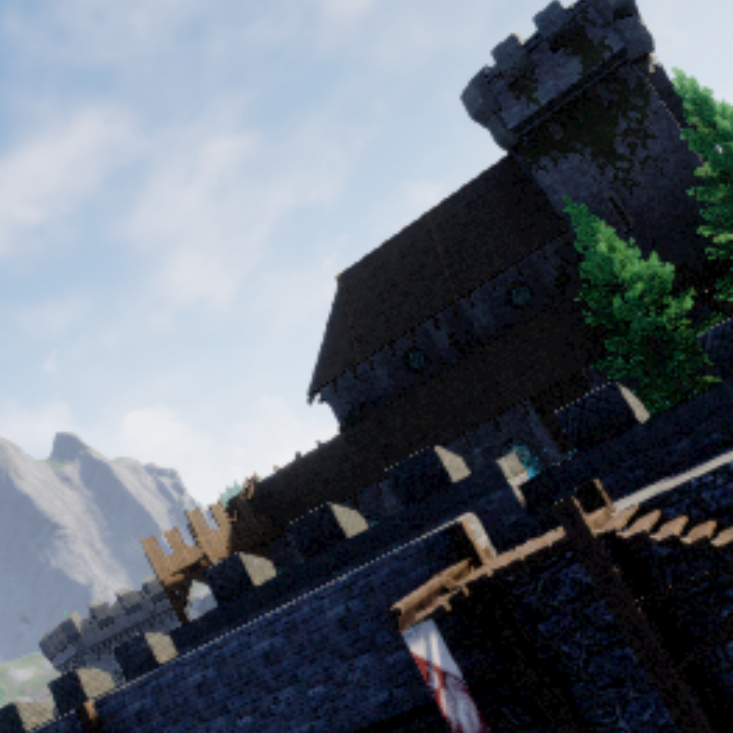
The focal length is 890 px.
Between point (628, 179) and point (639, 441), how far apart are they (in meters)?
26.2

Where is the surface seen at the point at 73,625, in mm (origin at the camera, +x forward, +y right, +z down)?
(68725, -23832, 20970)

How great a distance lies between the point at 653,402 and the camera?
110ft

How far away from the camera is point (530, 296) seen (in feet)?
144

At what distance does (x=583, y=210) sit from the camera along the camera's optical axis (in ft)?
119

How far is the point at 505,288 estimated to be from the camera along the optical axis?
4401 cm

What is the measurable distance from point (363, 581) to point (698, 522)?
5.63 metres

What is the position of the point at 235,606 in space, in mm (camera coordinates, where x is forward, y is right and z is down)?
(21745, -3347, 5975)

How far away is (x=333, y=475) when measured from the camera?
1777 inches

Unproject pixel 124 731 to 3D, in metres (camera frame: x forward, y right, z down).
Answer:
(18.75, -5.38, 8.03)

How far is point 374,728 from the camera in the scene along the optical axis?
16328 millimetres

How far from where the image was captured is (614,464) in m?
18.4

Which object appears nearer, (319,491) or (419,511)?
(419,511)

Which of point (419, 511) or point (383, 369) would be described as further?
point (383, 369)

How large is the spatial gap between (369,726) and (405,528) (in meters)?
4.75

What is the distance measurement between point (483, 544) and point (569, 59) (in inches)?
1245

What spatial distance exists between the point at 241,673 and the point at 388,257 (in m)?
33.9

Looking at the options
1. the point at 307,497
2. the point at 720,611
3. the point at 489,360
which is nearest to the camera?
the point at 720,611

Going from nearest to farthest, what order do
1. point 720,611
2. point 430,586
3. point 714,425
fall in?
point 430,586 < point 720,611 < point 714,425

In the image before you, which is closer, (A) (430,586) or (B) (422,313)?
(A) (430,586)

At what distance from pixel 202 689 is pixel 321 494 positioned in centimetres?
2715

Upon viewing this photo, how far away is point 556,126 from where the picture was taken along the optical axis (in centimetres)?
4269

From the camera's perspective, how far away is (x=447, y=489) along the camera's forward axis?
19450 millimetres
